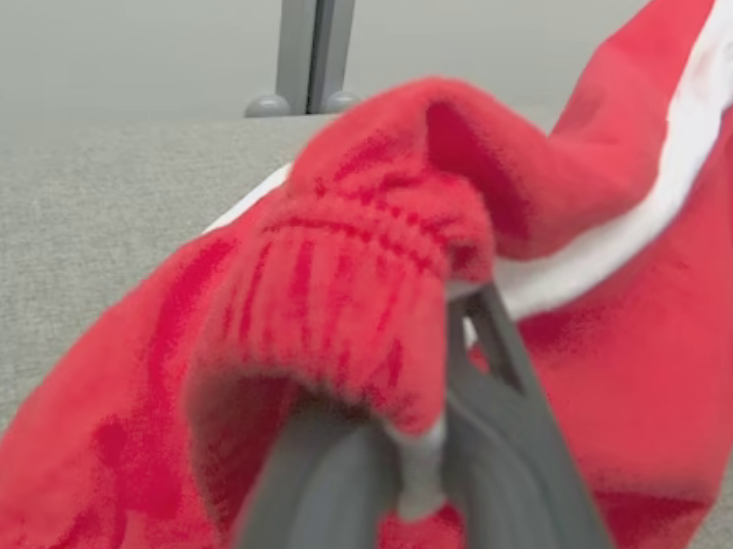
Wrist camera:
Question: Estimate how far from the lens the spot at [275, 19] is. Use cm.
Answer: approx. 66.7 cm

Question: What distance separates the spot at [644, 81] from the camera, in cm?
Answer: approx. 20.2 cm

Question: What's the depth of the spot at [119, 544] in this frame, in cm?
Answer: approx. 16.7 cm

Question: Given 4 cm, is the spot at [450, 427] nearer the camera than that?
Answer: nope

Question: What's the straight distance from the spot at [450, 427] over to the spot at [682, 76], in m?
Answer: approx. 0.166 m

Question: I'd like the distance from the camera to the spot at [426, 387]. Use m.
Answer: approx. 0.076 m

